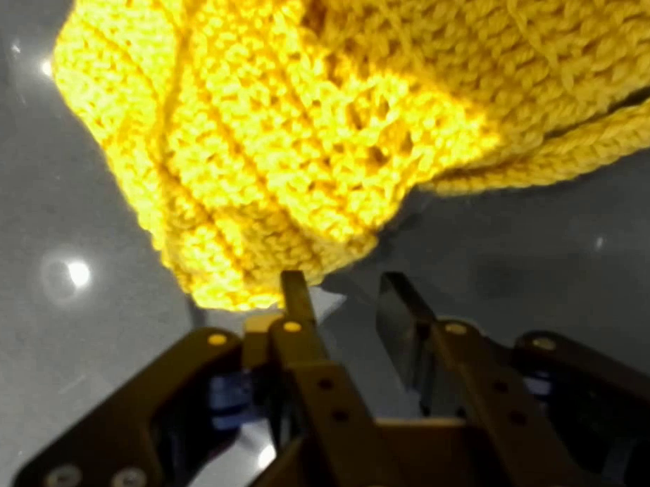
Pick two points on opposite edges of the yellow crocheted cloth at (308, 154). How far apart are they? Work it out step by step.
Actual size ≈ 16.9 cm
Edge pixels: (106, 154), (625, 154)
Size in pixels = 625 - 106 = 519 px
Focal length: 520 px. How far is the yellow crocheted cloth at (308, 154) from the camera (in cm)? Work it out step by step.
Depth = focal length × actual size / size in pixels = 520 × 16.9 / 519 = 16.9 cm
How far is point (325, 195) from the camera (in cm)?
16.4
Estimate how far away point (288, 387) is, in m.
0.099
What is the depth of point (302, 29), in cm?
15.4
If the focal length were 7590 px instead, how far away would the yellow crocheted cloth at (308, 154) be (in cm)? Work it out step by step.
Depth = focal length × actual size / size in pixels = 7590 × 16.9 / 519 = 247.2 cm
